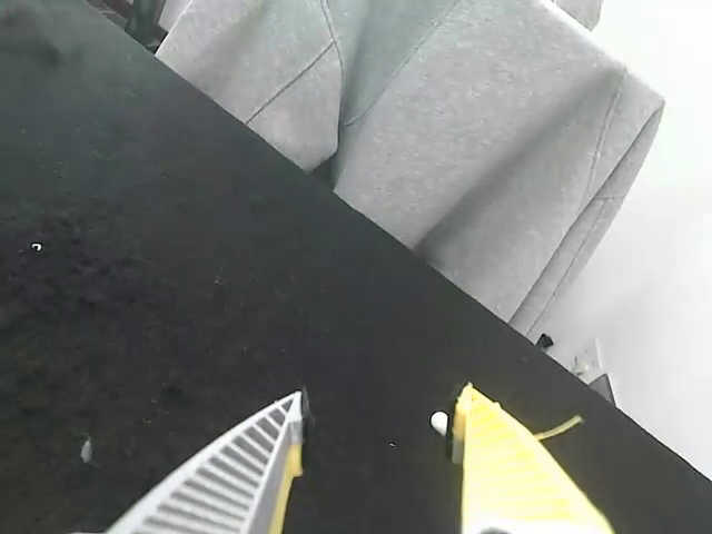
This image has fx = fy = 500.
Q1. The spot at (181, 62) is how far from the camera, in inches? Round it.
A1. 22

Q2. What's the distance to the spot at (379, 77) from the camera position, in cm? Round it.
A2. 55

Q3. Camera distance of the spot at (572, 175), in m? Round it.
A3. 0.56

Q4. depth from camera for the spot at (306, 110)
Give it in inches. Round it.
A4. 22

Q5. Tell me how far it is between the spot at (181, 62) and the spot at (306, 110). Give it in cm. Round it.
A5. 14

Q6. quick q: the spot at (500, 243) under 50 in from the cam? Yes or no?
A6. yes

